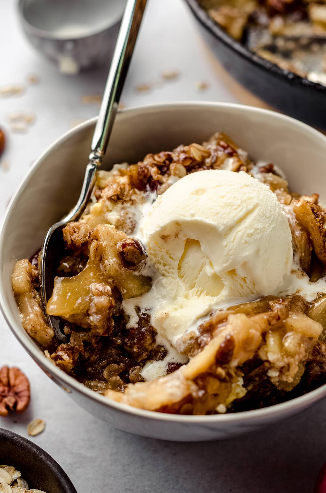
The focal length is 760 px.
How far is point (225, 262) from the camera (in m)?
0.268
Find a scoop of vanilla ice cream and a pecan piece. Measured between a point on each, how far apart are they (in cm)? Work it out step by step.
Scoop of vanilla ice cream: pixel (213, 245), depth ~ 27.1 cm
Pecan piece: pixel (132, 252), depth ~ 27.3 cm
Offset in the image plane ~ 2.9 cm
Depth offset = 27.3 - 27.1 = 0.2 cm
Total distance = sqrt(offset in the image plane**2 + depth offset**2) = sqrt(2.9**2 + 0.2**2) = 2.9 cm
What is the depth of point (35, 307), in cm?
27.3
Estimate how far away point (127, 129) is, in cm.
32.3
